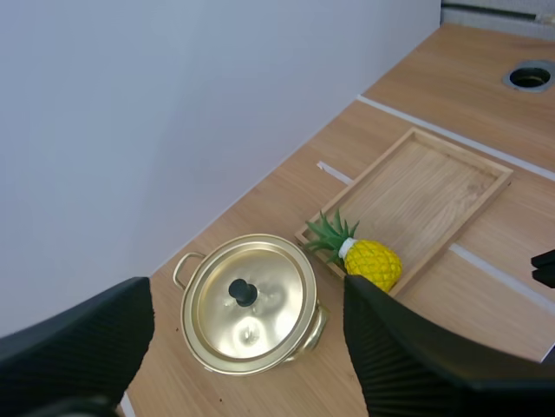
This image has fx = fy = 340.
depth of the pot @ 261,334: 37.1 cm.
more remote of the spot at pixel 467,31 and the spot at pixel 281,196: The spot at pixel 467,31.
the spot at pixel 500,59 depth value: 59.9 cm.
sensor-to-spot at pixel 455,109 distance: 56.4 cm.
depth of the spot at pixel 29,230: 40.3 cm.
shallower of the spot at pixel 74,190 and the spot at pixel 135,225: The spot at pixel 74,190.
